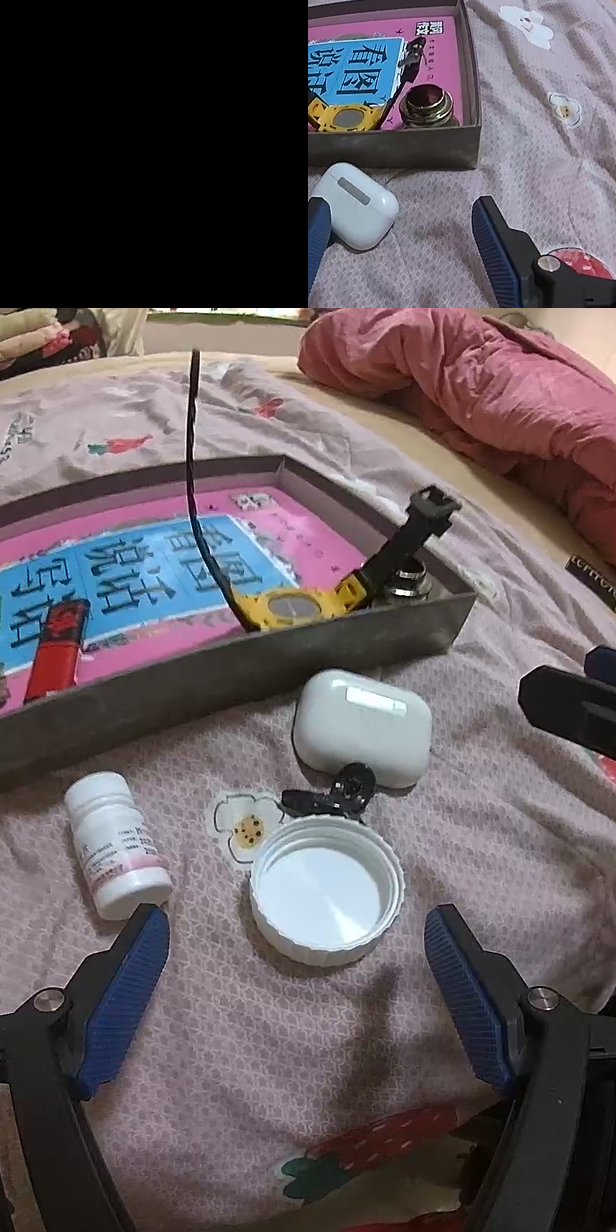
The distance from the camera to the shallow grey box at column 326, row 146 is 7.7 inches.
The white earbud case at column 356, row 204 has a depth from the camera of 7.2 inches.
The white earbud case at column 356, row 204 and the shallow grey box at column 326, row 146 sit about 1.8 inches from each other.
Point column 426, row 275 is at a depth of 6.8 inches.
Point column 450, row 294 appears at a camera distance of 6.6 inches.
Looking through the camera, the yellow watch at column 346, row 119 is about 8.4 inches away.
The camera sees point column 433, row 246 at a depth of 7.2 inches.
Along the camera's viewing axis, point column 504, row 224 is 4.2 inches out.
